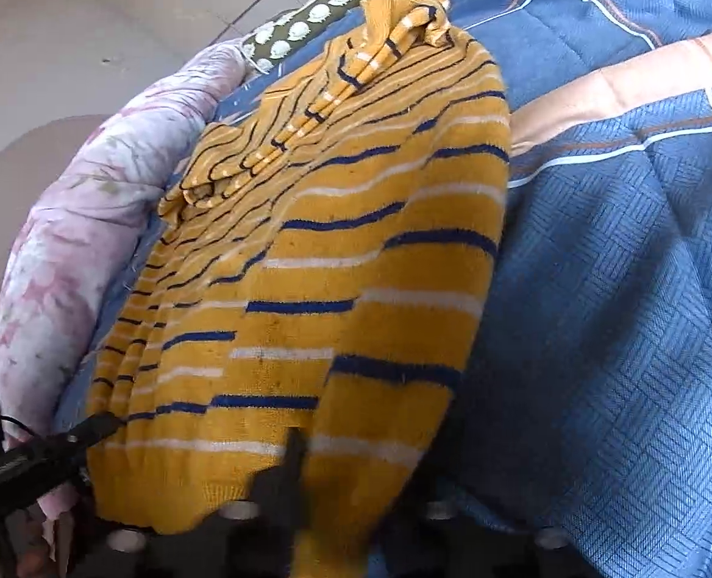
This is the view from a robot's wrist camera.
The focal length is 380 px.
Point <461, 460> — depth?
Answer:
Approximately 9.6 cm.
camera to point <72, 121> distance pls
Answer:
I'd estimate 129.6 cm.
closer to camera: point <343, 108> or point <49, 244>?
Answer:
Point <343, 108> is closest.
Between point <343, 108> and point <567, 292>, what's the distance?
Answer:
Around 22.0 cm.
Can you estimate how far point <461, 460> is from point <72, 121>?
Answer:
Looks like 203.2 cm.
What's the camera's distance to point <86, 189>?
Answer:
52.9 cm.
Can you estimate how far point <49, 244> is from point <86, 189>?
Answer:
Looks like 11.9 cm.
